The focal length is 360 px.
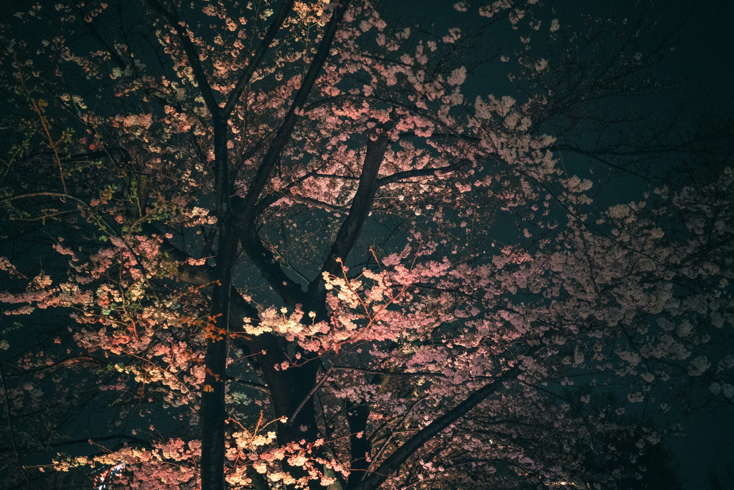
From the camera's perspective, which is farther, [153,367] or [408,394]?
[408,394]

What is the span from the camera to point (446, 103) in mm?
5552

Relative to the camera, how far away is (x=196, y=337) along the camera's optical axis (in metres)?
7.10

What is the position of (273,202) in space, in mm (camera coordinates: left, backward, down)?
(2502, -9797, -1135)

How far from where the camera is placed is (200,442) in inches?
305

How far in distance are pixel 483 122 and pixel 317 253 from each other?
406 inches

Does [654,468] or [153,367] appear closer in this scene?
[153,367]

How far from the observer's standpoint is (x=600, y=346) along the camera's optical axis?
7.62m

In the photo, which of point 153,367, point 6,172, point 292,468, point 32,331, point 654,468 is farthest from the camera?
point 654,468

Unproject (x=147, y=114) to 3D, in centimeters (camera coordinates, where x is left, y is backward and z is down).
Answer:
(430, -713, -255)

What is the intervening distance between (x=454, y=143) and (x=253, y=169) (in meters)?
6.28

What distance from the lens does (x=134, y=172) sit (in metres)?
5.92

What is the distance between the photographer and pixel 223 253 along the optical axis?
5114mm

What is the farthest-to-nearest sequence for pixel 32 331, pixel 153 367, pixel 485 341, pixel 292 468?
pixel 32 331
pixel 485 341
pixel 292 468
pixel 153 367

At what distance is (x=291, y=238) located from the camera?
47.9 feet

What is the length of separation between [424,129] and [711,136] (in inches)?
177

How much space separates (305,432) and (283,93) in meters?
8.37

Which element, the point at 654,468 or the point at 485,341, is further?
the point at 654,468

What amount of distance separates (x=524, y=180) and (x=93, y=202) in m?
5.77

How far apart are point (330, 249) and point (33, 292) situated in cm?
551

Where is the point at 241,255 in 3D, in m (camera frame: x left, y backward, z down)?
(3.81, -11.06, 0.33)

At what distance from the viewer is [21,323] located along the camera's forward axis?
618 cm

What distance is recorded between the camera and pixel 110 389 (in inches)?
374
